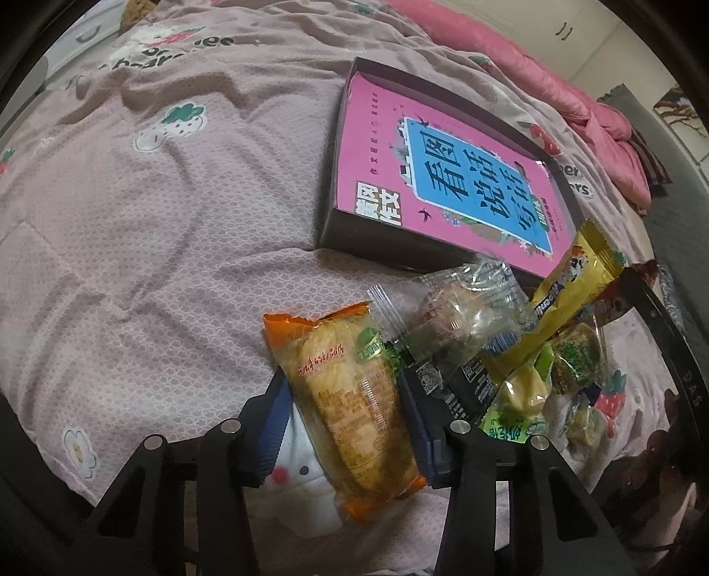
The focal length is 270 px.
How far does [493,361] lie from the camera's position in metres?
0.148

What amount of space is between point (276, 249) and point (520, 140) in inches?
13.57

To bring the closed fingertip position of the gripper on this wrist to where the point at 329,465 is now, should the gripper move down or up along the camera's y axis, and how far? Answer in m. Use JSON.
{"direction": "down", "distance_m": 0.036}

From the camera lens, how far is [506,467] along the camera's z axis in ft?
0.199

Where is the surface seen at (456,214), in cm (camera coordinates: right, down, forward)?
(8.0, -6.6, 18.5)

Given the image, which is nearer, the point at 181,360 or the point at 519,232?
the point at 181,360

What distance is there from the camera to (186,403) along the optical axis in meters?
0.100

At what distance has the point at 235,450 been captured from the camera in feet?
0.216

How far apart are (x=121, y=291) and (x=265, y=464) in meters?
0.114

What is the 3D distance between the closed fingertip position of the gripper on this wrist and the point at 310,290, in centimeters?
4.5

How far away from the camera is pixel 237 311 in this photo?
0.116m

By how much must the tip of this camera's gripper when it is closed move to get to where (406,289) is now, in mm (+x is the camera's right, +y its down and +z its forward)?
(33, -42, 21)

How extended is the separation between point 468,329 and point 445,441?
0.173ft

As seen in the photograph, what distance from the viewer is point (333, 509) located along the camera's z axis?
0.346 feet

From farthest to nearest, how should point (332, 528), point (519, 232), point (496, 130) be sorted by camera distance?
point (496, 130)
point (519, 232)
point (332, 528)

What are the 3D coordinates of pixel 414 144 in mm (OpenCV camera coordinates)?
(56, -136, 202)

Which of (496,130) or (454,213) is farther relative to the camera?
(496,130)

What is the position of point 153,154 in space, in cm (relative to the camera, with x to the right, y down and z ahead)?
(-13.0, -9.9, 12.6)

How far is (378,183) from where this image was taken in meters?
0.170

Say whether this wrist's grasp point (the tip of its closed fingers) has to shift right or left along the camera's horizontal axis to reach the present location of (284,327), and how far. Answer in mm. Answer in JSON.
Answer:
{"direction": "left", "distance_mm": 26}

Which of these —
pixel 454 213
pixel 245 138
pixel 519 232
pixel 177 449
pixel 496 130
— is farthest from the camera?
pixel 496 130

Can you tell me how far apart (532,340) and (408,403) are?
3.61 inches

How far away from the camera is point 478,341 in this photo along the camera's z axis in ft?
0.365

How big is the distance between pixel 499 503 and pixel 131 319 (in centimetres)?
24.6

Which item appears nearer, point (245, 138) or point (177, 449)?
point (177, 449)

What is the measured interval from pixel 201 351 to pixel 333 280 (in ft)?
0.241

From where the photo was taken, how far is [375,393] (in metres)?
0.104
